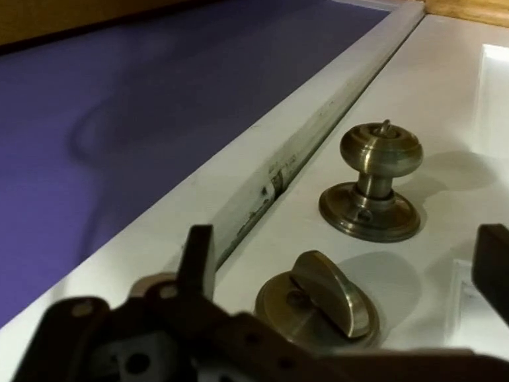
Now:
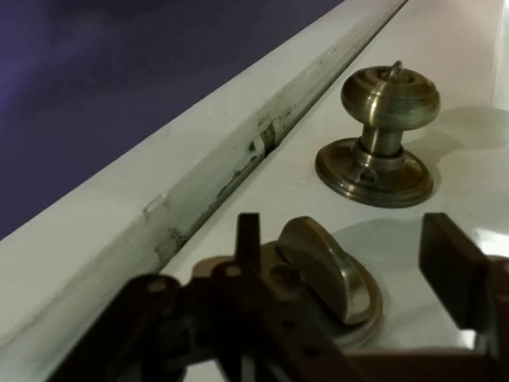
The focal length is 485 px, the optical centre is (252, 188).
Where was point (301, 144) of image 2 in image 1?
[305, 188]
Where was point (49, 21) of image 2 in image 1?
[77, 79]
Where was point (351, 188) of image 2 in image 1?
[350, 226]
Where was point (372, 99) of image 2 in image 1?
[366, 152]
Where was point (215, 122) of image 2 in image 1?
[233, 170]
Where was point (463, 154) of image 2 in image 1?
[445, 195]
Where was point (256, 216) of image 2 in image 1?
moved
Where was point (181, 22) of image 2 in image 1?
[193, 78]
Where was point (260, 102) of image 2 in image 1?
[270, 153]
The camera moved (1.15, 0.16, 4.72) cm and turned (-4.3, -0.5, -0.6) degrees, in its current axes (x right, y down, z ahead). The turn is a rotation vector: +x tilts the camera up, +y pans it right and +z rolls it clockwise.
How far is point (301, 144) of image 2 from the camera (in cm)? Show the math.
In image 1: (305, 188)
Lens distortion: small
With the camera's turn undone = (305, 188) rotated by (4.3, 0.5, 0.6) degrees = (310, 152)
Shift in x = 310 - 301 = 9 px, too small to triangulate
Depth ≈ 30.3 cm
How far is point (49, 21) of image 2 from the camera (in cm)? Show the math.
In image 1: (77, 79)
Lens distortion: small
With the camera's turn undone = (77, 79) rotated by (4.3, 0.5, 0.6) degrees = (80, 39)
Shift in x = 80 - 49 = 31 px
Pixels from centre = 80 - 252 = -172 px
Depth = (focal length · move right - pixels from centre · move ahead) / shift = (485 · 1.15 - (-172) · 4.72) / 31 = (557.75 - (-811.84)) / 31 = 1369.59 / 31 = 44.2 cm
